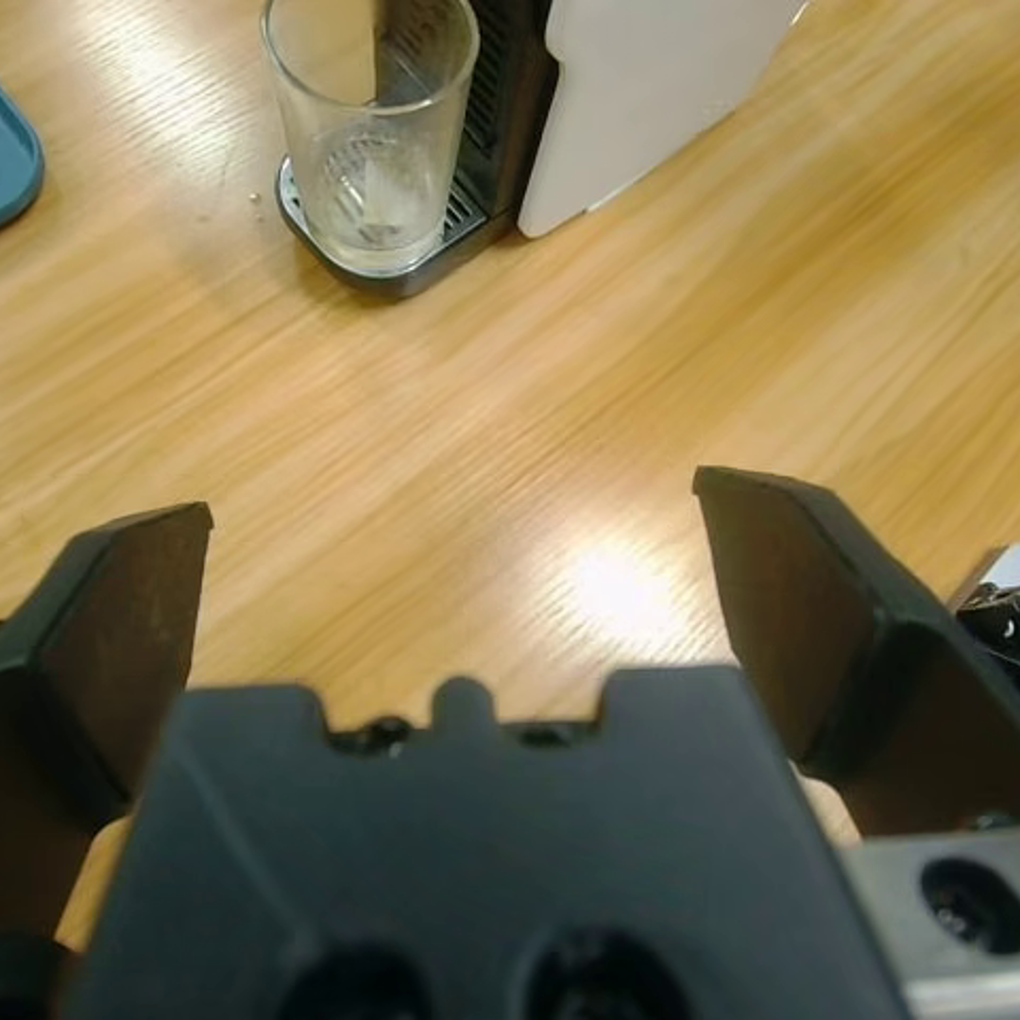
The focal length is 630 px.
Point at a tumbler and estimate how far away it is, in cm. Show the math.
Pixel: (372, 117)
Edges: (285, 138), (460, 138)
Span in pixels = 460 − 285 = 175 px
True span ≈ 6.4 cm
Distance = focal length × true span / span in pixels = 630 × 6.4 / 175 = 23.0 cm
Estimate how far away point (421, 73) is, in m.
0.253
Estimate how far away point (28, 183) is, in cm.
28.9
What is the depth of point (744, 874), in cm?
4.3
